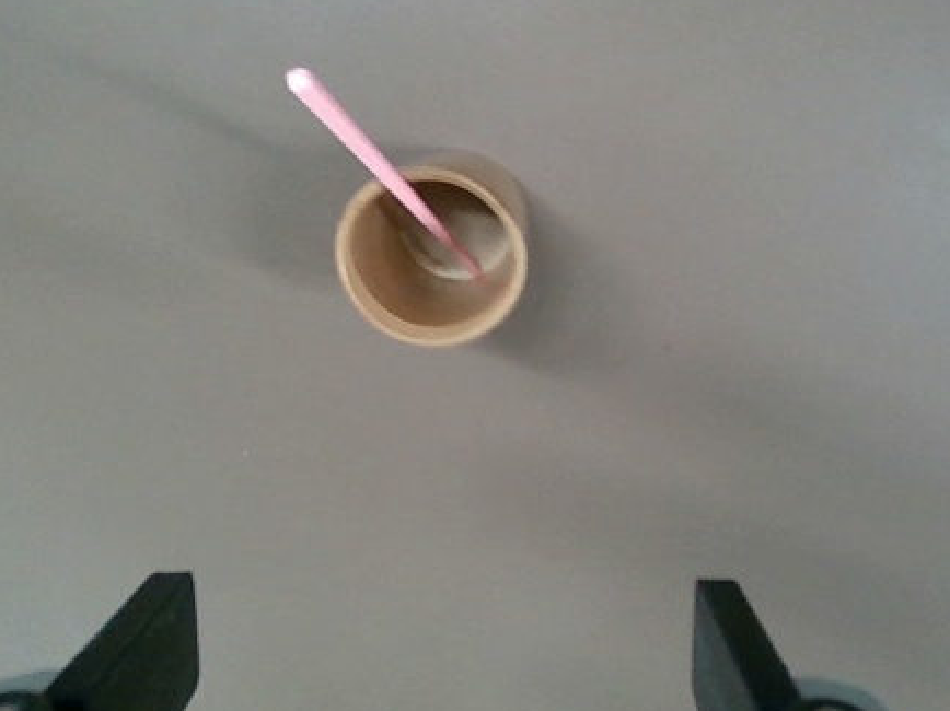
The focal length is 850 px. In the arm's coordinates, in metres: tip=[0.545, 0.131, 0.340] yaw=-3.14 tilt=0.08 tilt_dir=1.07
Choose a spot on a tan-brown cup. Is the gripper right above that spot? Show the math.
Tan-brown cup: pixel (432, 257)
Spot straight below the gripper: (500, 326)
Gap right in the image ≈ -0.042 m
Gap up in the image ≈ 0.018 m
Image right, in the arm's axes = (cos(yaw), sin(yaw)) = (cos(-3.14), sin(-3.14)) = (-1.000, -0.002)
Image up, in the arm's axes = (-sin(yaw), cos(yaw)) = (0.002, -1.000)
Move = gap right * image right + gap up * image up = -0.042 * (-1.000, -0.002) + 0.018 * (0.002, -1.000) = (0.042, -0.018) m
Target = tip + move = (0.545, 0.131) + (0.042, -0.018) = (0.587, 0.113) m
Distance to move = sqrt(0.042^2 + (-0.018)^2) = 0.046 m
Lined up (within 0.02 m)? 0.046 >= 0.02, so no
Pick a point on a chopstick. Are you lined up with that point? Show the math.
Chopstick: pixel (371, 162)
Spot straight below the gripper: (500, 326)
Gap right in the image ≈ -0.053 m
Gap up in the image ≈ 0.075 m
Image right, in the arm's axes = (cos(yaw), sin(yaw)) = (cos(-3.14), sin(-3.14)) = (-1.000, -0.002)
Image up, in the arm's axes = (-sin(yaw), cos(yaw)) = (0.002, -1.000)
Move = gap right * image right + gap up * image up = -0.053 * (-1.000, -0.002) + 0.075 * (0.002, -1.000) = (0.053, -0.075) m
Target = tip + move = (0.545, 0.131) + (0.053, -0.075) = (0.598, 0.056) m
Distance to move = sqrt(0.053^2 + (-0.075)^2) = 0.092 m
Lined up (within 0.02 m)? 0.092 >= 0.02, so no
